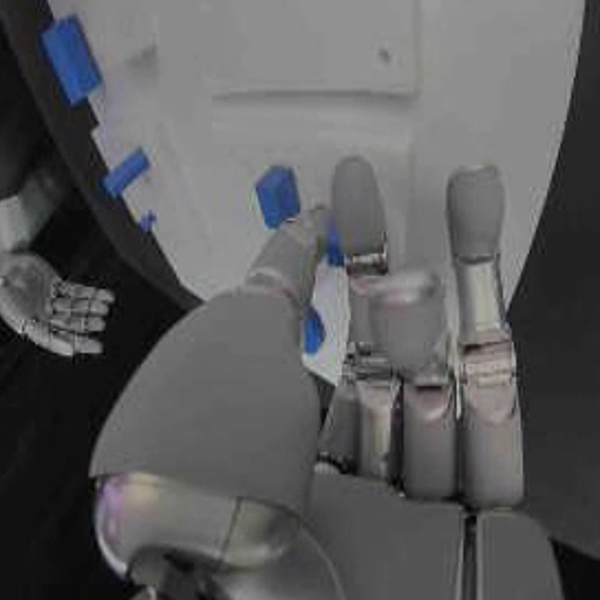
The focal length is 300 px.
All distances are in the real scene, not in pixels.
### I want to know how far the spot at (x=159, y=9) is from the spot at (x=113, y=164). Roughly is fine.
Around 203 millimeters.

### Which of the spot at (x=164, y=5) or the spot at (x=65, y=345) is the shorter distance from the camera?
The spot at (x=164, y=5).

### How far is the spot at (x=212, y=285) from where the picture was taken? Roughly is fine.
Around 348 millimeters.

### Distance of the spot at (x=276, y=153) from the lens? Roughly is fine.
Around 144 millimeters.

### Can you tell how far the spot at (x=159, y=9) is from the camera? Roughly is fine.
Around 131 millimeters.

